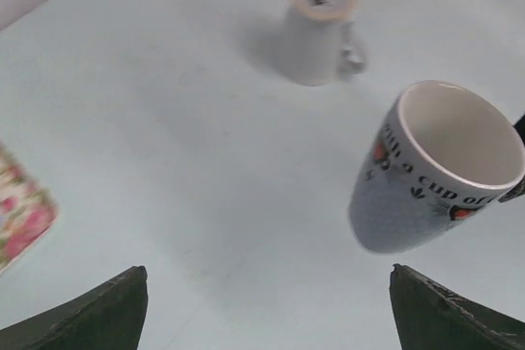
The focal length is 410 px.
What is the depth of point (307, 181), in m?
0.45
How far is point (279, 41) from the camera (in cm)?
49.6
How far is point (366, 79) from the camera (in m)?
0.49
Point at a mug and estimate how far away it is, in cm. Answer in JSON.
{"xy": [409, 182], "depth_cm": 19.1}
